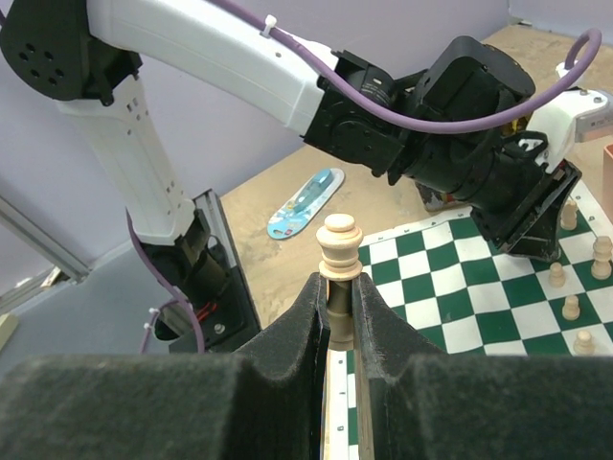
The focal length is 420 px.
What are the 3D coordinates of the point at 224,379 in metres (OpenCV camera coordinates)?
(-0.006, 0.012, 0.034)

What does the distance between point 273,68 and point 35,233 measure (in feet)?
2.164

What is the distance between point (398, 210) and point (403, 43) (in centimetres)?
42.1

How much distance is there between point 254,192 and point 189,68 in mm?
472

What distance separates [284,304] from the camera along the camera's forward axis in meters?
0.567

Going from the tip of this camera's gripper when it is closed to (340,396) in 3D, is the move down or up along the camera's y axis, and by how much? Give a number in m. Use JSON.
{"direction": "down", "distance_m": 0.158}

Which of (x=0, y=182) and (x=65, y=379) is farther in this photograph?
(x=0, y=182)

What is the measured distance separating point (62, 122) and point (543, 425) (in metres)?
0.824

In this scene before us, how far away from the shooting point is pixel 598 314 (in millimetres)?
368

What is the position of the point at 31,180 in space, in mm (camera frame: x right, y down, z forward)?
(-466, -83, 749)

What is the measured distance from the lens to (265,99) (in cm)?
33.0

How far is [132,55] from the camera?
1.291 ft

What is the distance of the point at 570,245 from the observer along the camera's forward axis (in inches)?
16.93

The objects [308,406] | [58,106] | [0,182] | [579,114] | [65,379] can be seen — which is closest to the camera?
[65,379]

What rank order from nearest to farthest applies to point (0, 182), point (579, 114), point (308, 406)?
1. point (308, 406)
2. point (579, 114)
3. point (0, 182)

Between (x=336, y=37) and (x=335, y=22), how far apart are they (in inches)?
1.04

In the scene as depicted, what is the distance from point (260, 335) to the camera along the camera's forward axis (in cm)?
9.0

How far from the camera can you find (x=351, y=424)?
40.8 cm

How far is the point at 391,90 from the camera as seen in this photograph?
0.330 m

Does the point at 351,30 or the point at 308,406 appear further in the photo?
the point at 351,30

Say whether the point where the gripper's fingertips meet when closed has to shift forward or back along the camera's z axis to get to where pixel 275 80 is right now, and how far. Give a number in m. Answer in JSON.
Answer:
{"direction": "forward", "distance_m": 0.168}

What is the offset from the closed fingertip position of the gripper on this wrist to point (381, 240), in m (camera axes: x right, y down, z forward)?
(0.091, -0.004, 0.414)

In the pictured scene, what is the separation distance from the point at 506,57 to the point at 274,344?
29.6 centimetres

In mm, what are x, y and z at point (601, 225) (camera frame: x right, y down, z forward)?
(325, -5, 428)

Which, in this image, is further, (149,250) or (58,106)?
(149,250)

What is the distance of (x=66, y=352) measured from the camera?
697 millimetres

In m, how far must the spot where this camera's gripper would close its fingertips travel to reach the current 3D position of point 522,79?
0.233
